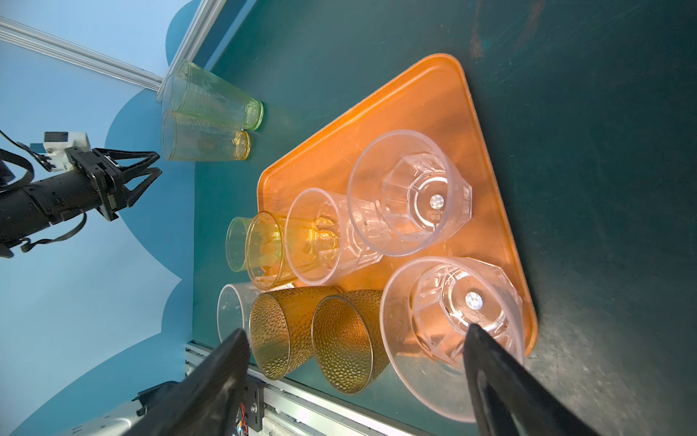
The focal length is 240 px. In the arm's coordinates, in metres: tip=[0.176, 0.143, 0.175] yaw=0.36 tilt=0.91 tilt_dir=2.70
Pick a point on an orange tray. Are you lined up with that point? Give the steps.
Orange tray: pixel (424, 102)
Spot straight below the gripper: (471, 280)
Offset right in the image: about -0.037 m
Offset up in the image: about 0.170 m
Image right, in the arm's axes = (cos(yaw), sin(yaw)) = (cos(0.36), sin(0.36)) = (0.936, 0.352)
Image up, in the arm's axes = (-sin(yaw), cos(yaw)) = (-0.352, 0.936)
Move = offset right * image right + offset up * image up = -0.037 * (0.936, 0.352) + 0.170 * (-0.352, 0.936) = (-0.094, 0.146) m
Goal = tip + move = (0.176, 0.143) + (-0.094, 0.146) = (0.082, 0.289) m
Distance to move = sqrt((-0.094)^2 + 0.146^2) = 0.174 m
Lined up (within 0.02 m)? 0.174 >= 0.02, so no
